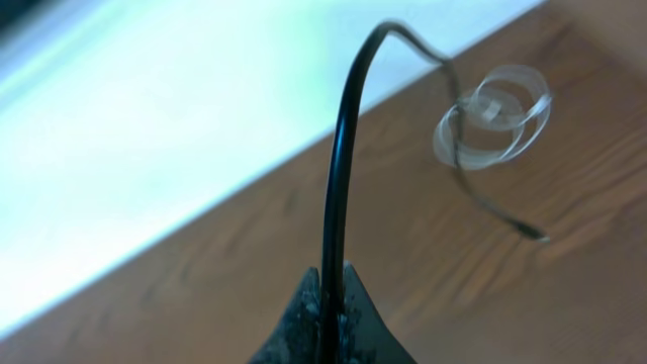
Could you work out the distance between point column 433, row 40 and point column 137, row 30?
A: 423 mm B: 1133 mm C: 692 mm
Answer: A
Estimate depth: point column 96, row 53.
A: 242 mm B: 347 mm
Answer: B
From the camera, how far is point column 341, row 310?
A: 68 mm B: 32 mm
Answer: A
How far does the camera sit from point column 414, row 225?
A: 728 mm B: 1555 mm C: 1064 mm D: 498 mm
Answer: D
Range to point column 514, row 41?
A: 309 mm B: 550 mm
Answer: B
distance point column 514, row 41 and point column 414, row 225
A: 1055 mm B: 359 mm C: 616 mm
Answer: B
